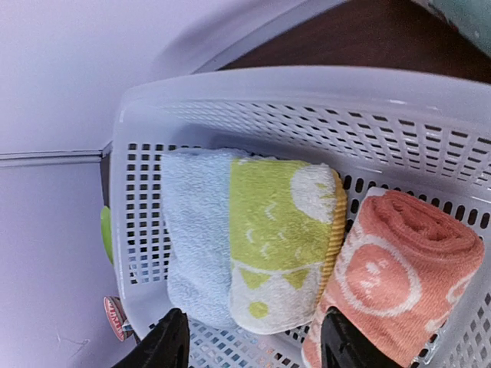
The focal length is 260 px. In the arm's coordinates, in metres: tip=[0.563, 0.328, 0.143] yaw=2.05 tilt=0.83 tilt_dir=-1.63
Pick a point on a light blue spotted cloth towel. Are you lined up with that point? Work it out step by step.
Light blue spotted cloth towel: at (195, 174)
Spot straight below the gripper: (333, 271)
Error right in the image ≈ -0.115 m
Error up in the image ≈ 0.059 m
Image right, in the arm's axes = (cos(yaw), sin(yaw)) = (cos(2.05), sin(2.05)) = (-0.461, 0.887)
Image up, in the arm's axes = (-sin(yaw), cos(yaw)) = (-0.887, -0.461)
Move = error right * image right + error up * image up = -0.115 * (-0.461, 0.887) + 0.059 * (-0.887, -0.461) = (0.001, -0.129) m
Target = tip + move = (0.563, 0.328) + (0.001, -0.129) = (0.564, 0.199) m
Length of the move = sqrt(0.001^2 + (-0.129)^2) = 0.129 m
Lined up (within 0.02 m)? 0.129 >= 0.02, so no
